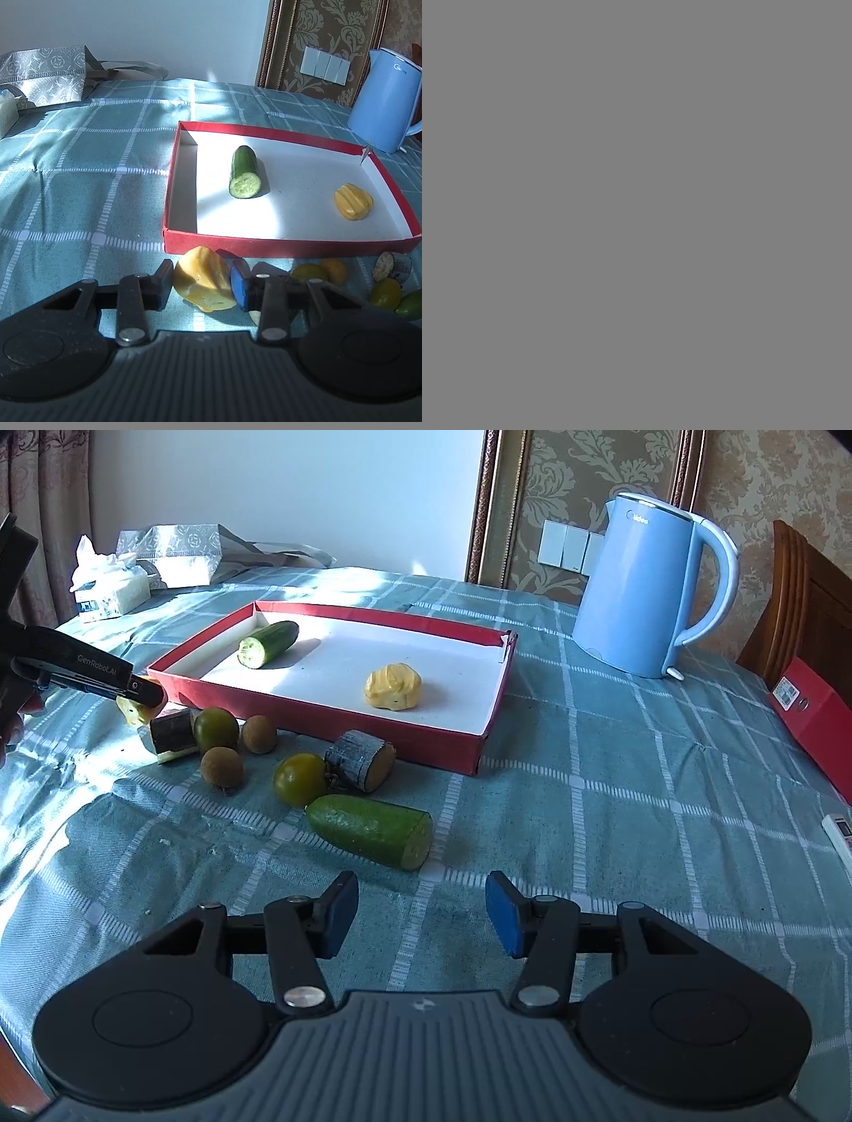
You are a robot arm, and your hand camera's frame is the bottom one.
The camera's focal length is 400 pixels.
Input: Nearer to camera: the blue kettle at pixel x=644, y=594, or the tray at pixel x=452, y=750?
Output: tray
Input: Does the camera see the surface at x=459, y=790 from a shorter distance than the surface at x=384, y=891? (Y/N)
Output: N
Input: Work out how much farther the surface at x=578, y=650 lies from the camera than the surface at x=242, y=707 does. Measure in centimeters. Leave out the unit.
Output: 18.5
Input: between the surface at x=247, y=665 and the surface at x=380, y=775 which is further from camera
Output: surface at x=247, y=665
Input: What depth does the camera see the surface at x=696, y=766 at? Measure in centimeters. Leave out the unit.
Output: 31.2
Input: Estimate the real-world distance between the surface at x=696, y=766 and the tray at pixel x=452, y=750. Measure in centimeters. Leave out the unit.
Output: 24.2
